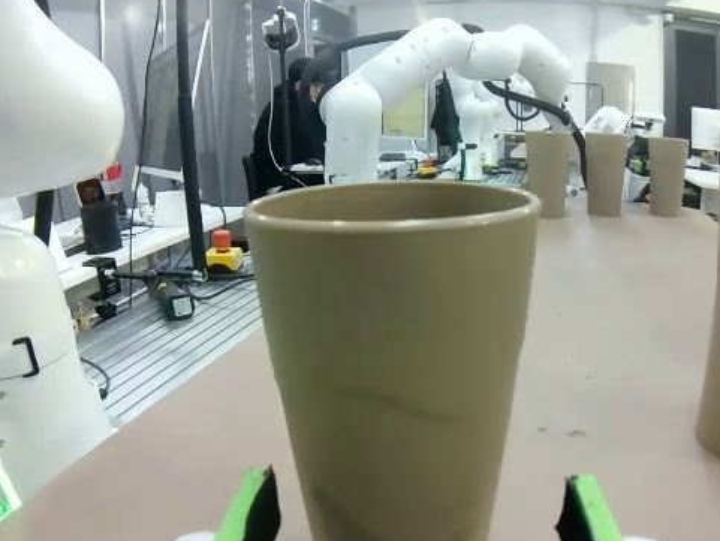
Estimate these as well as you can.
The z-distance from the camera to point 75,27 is 340.1 cm.
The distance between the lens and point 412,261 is 12.3 cm.
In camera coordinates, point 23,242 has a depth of 38.7 cm.
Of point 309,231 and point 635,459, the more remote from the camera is point 635,459.
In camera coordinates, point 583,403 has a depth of 33.9 cm.
